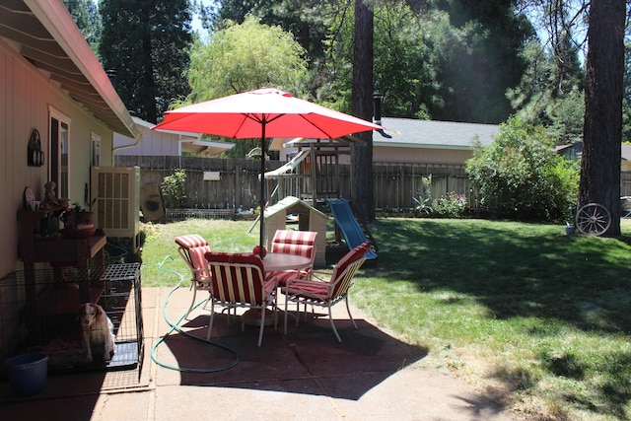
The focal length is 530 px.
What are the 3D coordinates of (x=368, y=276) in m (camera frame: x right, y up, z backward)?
(0.82, -1.03, -8.17)

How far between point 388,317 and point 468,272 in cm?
283

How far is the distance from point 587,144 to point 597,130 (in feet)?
1.02

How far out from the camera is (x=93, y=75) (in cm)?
432

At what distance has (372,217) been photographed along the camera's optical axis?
14156mm

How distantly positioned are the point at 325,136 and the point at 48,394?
4.33 metres

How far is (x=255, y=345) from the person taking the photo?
491cm

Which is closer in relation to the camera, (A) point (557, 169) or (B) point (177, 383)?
(B) point (177, 383)

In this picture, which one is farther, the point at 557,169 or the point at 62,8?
the point at 557,169

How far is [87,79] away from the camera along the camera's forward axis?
4.71m

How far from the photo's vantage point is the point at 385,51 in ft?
104

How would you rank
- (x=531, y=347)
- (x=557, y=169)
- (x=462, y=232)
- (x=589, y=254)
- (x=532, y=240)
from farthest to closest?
(x=557, y=169) > (x=462, y=232) > (x=532, y=240) > (x=589, y=254) > (x=531, y=347)

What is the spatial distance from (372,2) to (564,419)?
405 inches

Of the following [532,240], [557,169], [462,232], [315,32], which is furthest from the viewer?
[315,32]

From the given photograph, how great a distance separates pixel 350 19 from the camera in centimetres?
2736

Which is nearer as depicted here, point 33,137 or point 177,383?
point 177,383

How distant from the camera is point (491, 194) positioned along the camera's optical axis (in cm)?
1623

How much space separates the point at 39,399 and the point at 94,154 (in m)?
6.51

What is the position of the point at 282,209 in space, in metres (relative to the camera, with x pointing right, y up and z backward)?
(-0.54, 0.02, -8.59)

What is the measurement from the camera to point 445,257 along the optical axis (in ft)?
31.4

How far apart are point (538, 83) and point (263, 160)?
13586mm

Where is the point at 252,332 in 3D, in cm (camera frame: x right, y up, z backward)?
(-64, -124, -535)

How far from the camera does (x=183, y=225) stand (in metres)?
13.9
